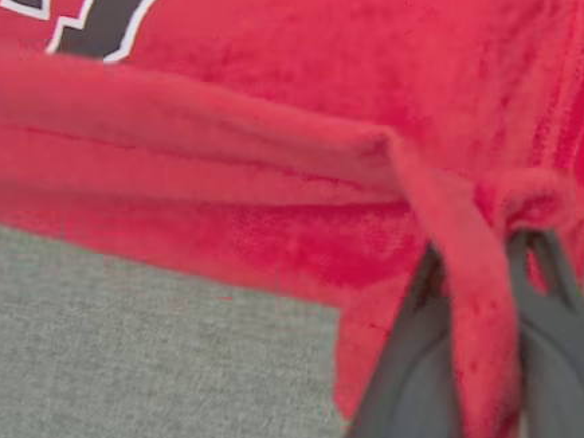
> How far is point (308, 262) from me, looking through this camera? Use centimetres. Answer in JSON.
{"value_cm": 17.3}
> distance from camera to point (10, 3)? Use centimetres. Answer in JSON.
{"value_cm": 22.9}
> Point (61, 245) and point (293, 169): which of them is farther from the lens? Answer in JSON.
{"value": "point (61, 245)"}
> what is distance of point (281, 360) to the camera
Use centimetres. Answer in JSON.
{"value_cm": 17.1}
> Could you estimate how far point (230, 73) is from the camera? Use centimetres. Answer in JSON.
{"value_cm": 19.3}
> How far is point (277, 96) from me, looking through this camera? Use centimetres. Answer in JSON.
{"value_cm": 18.5}
